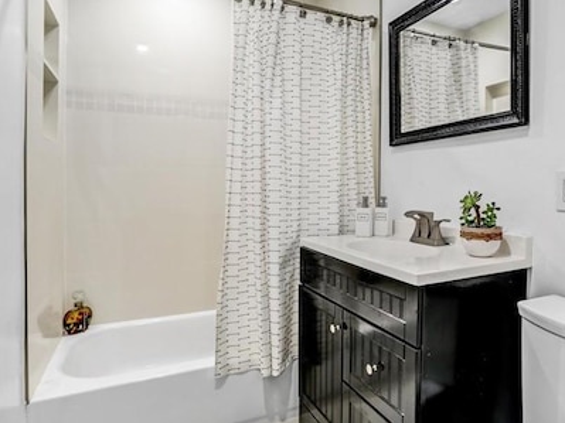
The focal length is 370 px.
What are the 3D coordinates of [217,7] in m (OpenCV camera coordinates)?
(-0.41, -1.31, 2.35)

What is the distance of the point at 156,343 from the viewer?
2316 millimetres

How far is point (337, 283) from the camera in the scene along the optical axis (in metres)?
1.46

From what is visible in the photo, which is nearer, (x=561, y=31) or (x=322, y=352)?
(x=561, y=31)

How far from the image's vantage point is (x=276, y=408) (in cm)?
189

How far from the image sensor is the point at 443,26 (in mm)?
1494

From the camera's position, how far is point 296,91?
180cm

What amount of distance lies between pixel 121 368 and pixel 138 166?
1.14 meters

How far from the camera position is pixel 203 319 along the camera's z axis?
2401 millimetres

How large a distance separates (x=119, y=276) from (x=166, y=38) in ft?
4.74

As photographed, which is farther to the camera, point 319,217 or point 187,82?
point 187,82

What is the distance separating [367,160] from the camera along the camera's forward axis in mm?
1972

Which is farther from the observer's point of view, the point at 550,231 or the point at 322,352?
the point at 322,352

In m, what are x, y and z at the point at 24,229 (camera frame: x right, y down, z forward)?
(-0.93, 0.06, 1.45)

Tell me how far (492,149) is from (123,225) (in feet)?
6.52

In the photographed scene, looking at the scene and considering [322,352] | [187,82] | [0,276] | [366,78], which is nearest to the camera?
[0,276]

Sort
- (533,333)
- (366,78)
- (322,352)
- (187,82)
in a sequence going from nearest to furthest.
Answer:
(533,333), (322,352), (366,78), (187,82)

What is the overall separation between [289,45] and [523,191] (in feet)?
4.05

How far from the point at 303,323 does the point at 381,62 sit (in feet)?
4.60

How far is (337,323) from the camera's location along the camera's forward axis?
148 centimetres

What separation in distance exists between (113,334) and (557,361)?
210 centimetres

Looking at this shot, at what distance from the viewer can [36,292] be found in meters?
1.62

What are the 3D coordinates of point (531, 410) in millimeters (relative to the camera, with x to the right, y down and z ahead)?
(685, 544, 997)
